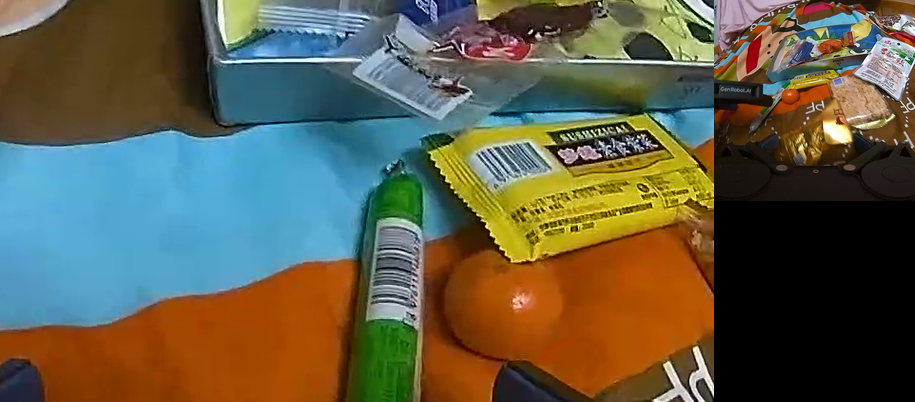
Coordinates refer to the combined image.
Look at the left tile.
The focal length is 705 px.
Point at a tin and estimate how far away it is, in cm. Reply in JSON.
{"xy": [502, 92], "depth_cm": 20.8}
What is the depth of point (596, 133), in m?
0.23
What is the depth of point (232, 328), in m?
0.19
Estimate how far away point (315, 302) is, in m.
0.20
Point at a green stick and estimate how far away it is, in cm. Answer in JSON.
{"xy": [383, 354], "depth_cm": 17.8}
